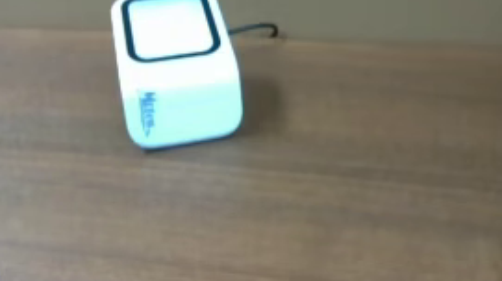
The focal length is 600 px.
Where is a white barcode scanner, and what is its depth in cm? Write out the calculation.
Position in the image: (175, 54)
Endpoints: (120, 73), (234, 57)
Size in the image = √((234 − 120)² + (73 − 57)²) = 115 px
Actual size ≈ 8.6 cm
Distance from the camera = focal length × actual size / size in the image = 600 × 8.6 / 115 = 44.9 cm
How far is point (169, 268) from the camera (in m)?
0.35
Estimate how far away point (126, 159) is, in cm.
45.0
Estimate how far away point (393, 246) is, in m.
0.36
